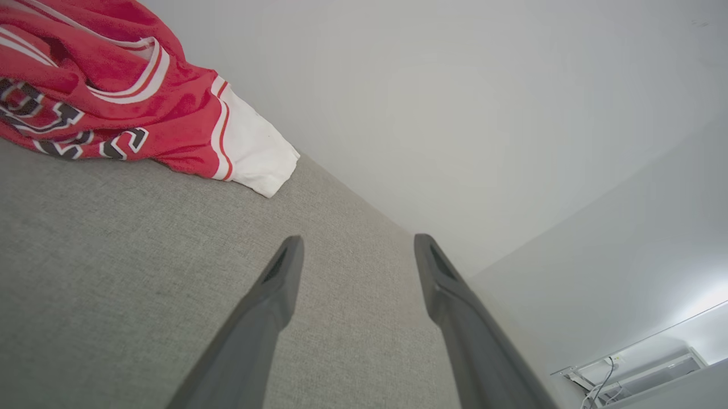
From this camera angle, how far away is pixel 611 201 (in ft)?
2.287

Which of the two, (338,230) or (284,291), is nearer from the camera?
(284,291)

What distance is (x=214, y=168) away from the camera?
0.801 feet

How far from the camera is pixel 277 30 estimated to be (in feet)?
1.536

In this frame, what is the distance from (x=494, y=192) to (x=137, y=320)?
2.268 ft

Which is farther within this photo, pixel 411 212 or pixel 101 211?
pixel 411 212

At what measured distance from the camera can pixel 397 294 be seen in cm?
31.0

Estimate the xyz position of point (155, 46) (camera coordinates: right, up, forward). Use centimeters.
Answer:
(-19.2, 14.0, 25.1)

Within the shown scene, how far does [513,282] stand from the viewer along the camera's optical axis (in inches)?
34.13

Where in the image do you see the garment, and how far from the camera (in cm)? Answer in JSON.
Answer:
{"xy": [114, 84], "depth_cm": 21.3}

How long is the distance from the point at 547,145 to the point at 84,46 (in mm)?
737

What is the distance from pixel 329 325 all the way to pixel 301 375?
0.045m

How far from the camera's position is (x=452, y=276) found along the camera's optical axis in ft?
0.259

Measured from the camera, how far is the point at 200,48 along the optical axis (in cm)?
48.0

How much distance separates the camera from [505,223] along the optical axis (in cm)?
73.2

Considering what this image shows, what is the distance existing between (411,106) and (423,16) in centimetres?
15.2

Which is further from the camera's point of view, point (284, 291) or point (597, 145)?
point (597, 145)

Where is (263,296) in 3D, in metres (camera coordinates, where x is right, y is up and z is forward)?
(-0.026, -0.026, 0.073)
